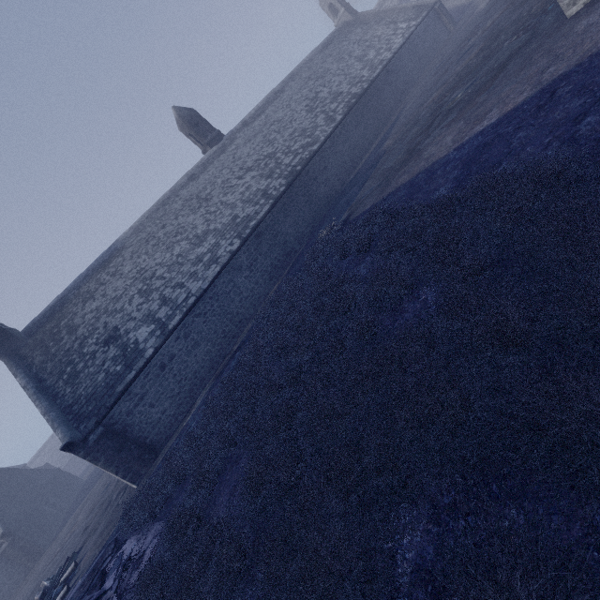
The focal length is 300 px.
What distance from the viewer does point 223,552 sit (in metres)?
4.21

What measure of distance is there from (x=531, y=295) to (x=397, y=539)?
8.47 feet

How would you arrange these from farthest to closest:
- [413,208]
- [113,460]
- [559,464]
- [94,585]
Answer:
1. [113,460]
2. [94,585]
3. [413,208]
4. [559,464]

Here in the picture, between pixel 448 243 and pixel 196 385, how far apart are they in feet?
42.3

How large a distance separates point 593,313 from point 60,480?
148 ft

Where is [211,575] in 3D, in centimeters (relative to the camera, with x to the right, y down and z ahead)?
(-127, 395, 430)

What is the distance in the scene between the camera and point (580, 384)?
2.19 metres

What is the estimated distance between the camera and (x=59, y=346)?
15.2m

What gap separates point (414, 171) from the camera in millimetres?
9641

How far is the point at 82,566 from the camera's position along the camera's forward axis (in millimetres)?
11203

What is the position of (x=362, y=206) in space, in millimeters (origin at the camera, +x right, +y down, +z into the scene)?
(2546, -3809, 12250)

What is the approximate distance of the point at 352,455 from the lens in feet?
11.1

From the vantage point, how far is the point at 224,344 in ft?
49.4

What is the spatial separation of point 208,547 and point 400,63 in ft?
106

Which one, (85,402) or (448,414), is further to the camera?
(85,402)

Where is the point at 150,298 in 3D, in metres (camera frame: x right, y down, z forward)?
(-7.73, -0.07, 15.52)

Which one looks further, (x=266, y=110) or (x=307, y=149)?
(x=266, y=110)

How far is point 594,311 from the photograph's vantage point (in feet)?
7.98

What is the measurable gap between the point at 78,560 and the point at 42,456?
69.7m

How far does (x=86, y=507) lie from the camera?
20.0 metres

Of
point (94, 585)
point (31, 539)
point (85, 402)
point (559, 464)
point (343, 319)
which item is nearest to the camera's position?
point (559, 464)

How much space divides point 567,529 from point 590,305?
5.70ft
